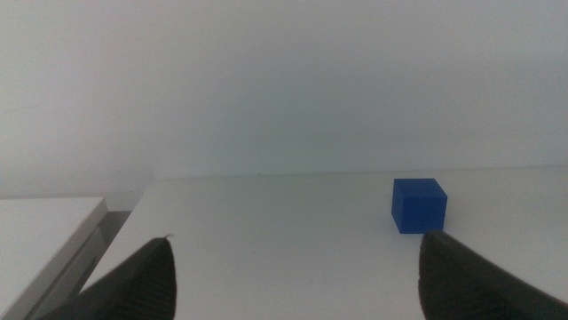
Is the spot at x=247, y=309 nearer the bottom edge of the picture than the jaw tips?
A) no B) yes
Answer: B)
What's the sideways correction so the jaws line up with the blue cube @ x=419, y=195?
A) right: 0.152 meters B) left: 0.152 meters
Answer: A)
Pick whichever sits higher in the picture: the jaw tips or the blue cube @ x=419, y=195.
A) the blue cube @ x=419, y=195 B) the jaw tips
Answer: A)
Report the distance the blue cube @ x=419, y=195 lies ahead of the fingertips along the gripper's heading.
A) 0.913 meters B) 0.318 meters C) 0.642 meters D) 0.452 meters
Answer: B)
